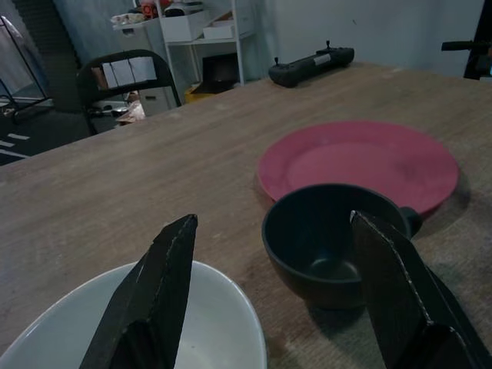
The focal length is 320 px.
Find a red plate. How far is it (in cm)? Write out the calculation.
Position in the image: (393, 161)
Edges: (263, 154), (458, 173)
Size in pixels = √((458 - 263)² + (173 - 154)²) = 196 px
Physical size ≈ 21.5 cm
Depth = focal length · physical size / size in pixels = 320 · 21.5 / 196 = 35.1 cm
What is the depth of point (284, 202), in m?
0.241
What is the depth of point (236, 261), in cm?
27.8
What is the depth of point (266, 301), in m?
0.239
